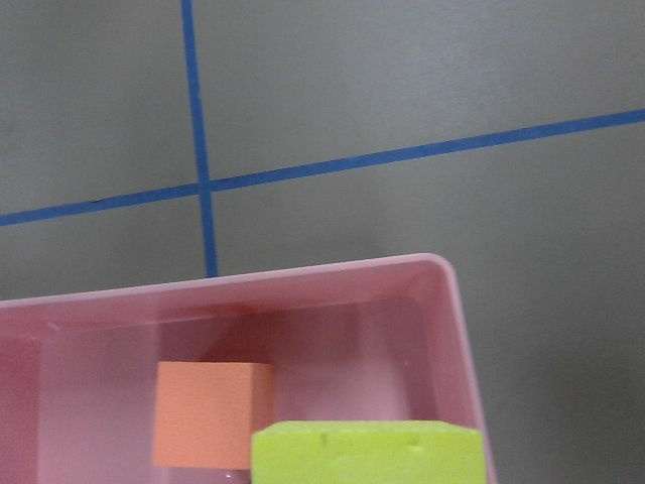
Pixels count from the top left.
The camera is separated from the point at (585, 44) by 37.8 cm.
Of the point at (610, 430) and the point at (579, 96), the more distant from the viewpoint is the point at (579, 96).
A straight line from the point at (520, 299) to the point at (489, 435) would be 9.8 cm long.
